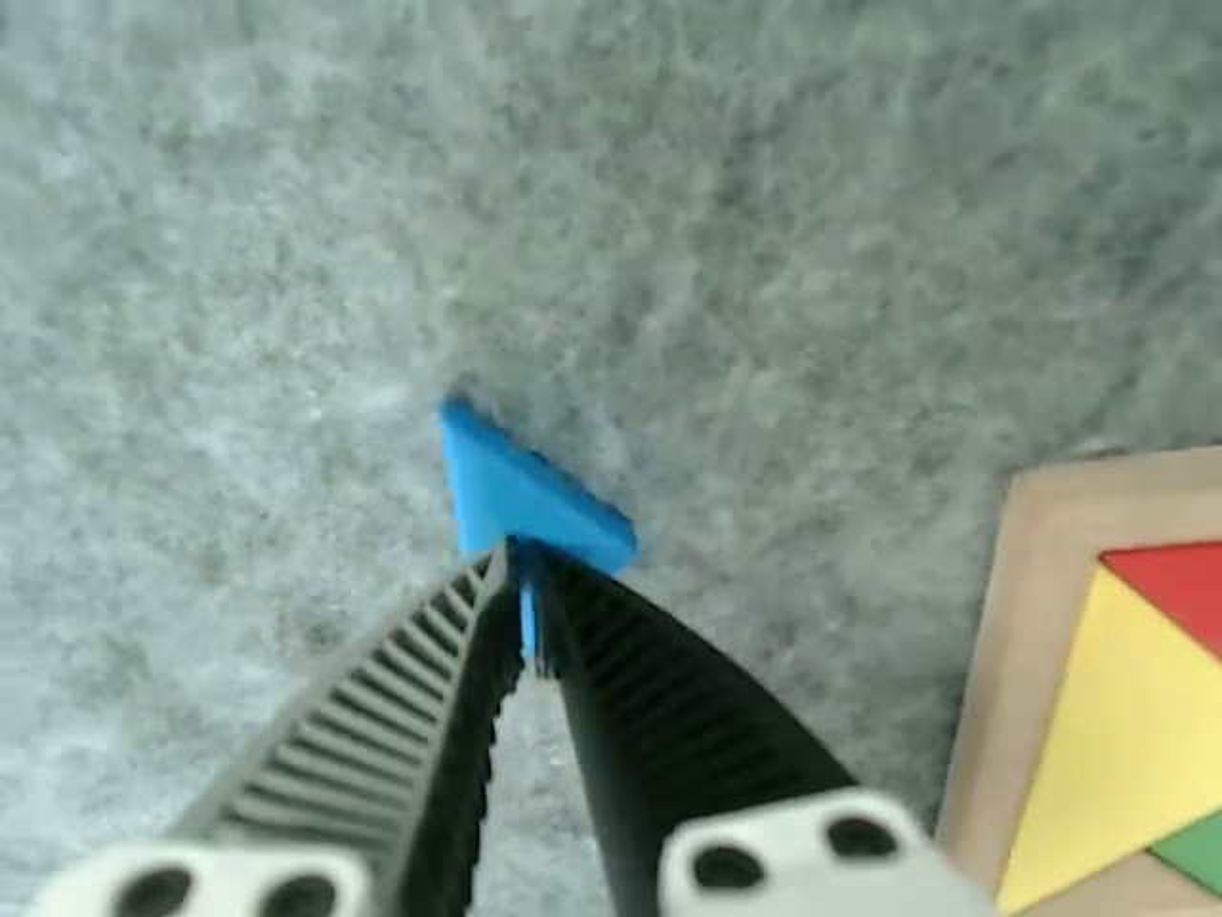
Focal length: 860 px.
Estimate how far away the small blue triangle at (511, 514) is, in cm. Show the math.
Actual size ≈ 1.5 cm
Edge pixels: (486, 550), (550, 462)
Size in pixels = √((550 - 486)² + (550 - 462)²) = 109 px
Depth = focal length · actual size / size in pixels = 860 · 1.5 / 109 = 11.8 cm
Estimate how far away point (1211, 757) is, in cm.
14.1
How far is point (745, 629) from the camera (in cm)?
13.3
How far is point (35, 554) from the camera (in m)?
0.12
